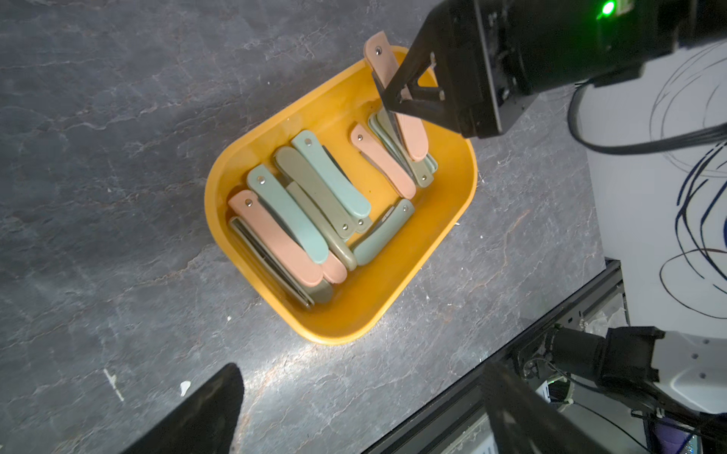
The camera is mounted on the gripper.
* **horizontal and vertical end effector correction for the pink fruit knife located at (379, 55) (inches; positive means left and down):** (-0.6, -4.5)
* **TCP to the pink fruit knife located at (379, 55) along tool axis (inches):** 7.0
* **sideways alignment to the mustard-yellow storage box located at (345, 334) (inches; use signs: + is left):** 0.4
* **the mustard-yellow storage box located at (345, 334) camera depth (inches):** 7.8
